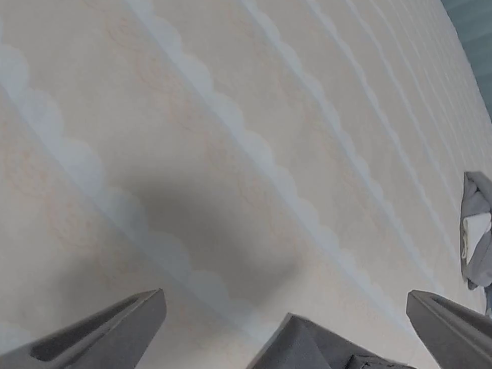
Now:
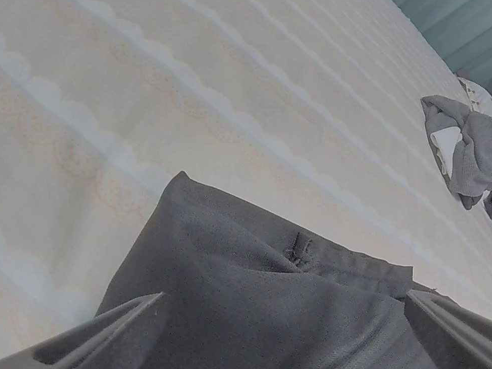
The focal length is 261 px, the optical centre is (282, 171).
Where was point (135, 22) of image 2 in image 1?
[237, 100]
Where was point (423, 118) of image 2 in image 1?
[461, 196]
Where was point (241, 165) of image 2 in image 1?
[317, 289]
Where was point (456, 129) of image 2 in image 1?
[487, 216]
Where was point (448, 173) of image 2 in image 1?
[467, 258]
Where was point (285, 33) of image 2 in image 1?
[376, 110]
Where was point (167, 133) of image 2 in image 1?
[260, 264]
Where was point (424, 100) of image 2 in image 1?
[467, 175]
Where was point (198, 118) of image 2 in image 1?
[290, 241]
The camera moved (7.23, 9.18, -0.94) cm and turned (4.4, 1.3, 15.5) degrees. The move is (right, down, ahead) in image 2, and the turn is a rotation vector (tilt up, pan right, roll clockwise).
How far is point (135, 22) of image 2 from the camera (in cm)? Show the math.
Match in image 1: (237, 100)
Lens distortion: too large to triangulate
Depth by eye: about 16.7 cm
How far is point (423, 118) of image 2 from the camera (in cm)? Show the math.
Match in image 1: (461, 196)
Lens distortion: too large to triangulate
Depth by eye: about 46.0 cm
